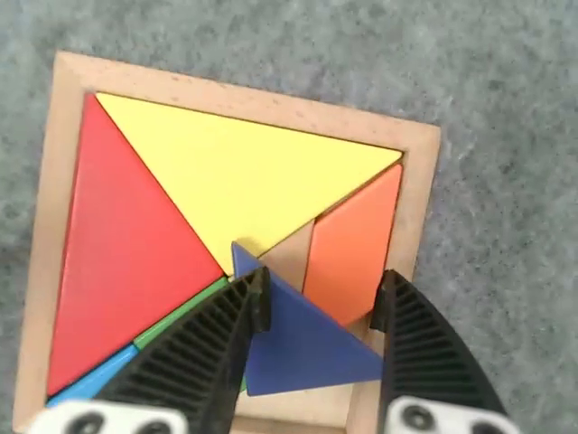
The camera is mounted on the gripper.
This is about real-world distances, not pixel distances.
distance the spot at pixel (x=236, y=216) and the spot at pixel (x=36, y=326)
Roughly is fine. -> 7cm
Please estimate how far the spot at pixel (x=69, y=263) lies from the spot at pixel (x=195, y=231). Roughly is fine. -> ~4cm
I'm checking: the spot at pixel (x=525, y=358) further than 11cm from the camera? -> Yes
What's the distance to the spot at pixel (x=502, y=82) from the camera position? Roughly is fine. -> It's 15cm away.
If I'm looking through this camera, how far away is the spot at pixel (x=69, y=263)? Roughly is fine. -> 13cm, roughly.
How far does the spot at pixel (x=502, y=82) sit from the spot at pixel (x=525, y=358)? Roughly is fine. -> Somewhere around 10cm.
